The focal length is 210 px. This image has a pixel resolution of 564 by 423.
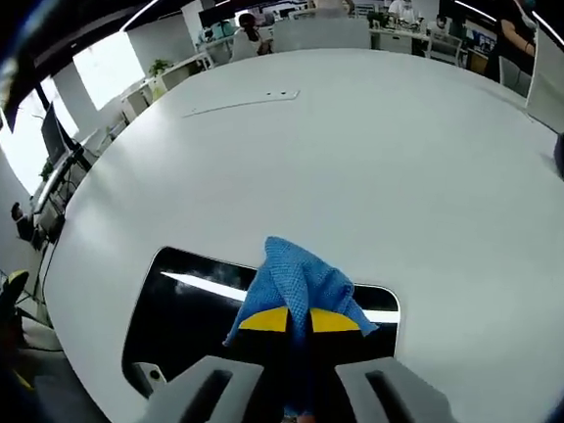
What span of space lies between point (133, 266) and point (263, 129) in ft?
0.86

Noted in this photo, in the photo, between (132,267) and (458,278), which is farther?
(132,267)

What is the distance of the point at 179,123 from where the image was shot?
419 millimetres

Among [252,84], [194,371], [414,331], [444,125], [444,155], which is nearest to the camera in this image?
[194,371]

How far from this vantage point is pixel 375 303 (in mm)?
121

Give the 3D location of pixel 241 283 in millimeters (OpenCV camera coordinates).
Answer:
(-32, 56, 153)

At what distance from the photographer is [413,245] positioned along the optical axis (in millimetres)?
144

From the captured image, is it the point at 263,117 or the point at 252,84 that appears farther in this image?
the point at 252,84

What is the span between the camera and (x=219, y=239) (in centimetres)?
19.0

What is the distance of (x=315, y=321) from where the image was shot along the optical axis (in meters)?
0.09

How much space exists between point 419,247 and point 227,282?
0.528ft

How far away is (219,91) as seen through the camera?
1.654 feet

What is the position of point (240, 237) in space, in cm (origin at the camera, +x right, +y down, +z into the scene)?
(-3.8, 2.4, 18.6)

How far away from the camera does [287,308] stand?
100 millimetres

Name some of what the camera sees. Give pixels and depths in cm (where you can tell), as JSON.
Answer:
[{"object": "blue cloth", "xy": [301, 282], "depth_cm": 10.5}, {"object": "mirror", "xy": [193, 316]}]

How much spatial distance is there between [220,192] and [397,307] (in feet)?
0.68

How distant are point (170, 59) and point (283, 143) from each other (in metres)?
5.16

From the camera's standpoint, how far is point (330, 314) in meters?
0.10
